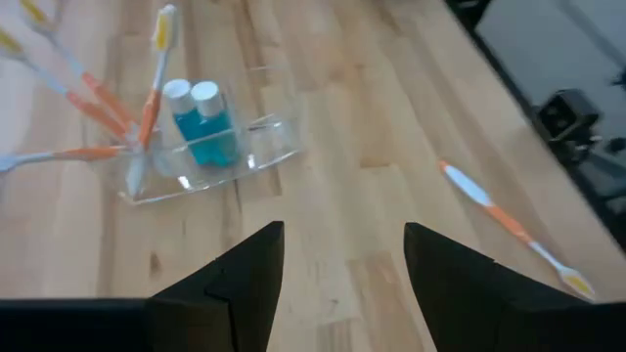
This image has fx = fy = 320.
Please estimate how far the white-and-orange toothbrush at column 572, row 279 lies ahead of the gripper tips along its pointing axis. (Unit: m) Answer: 0.152m
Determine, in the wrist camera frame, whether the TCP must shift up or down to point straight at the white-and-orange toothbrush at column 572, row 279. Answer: down
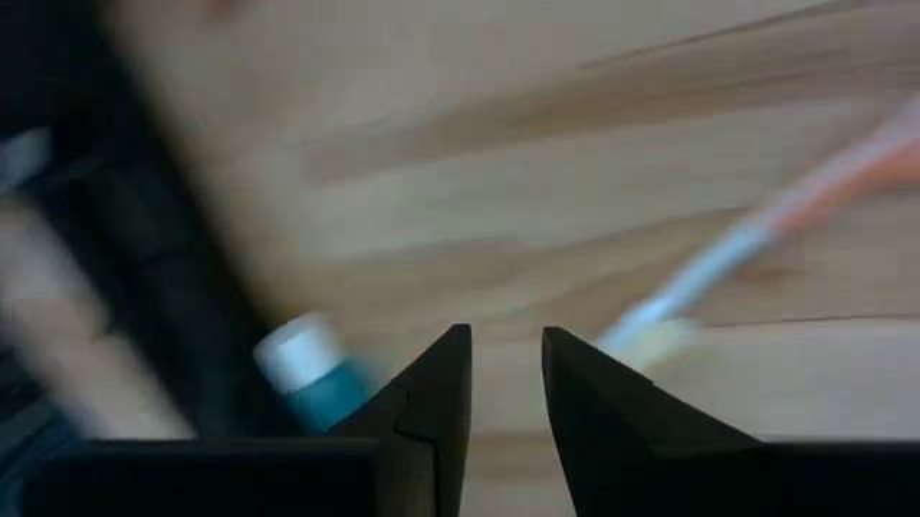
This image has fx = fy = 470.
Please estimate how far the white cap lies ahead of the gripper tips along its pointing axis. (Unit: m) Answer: 0.061m
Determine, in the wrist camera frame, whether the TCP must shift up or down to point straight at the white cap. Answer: down
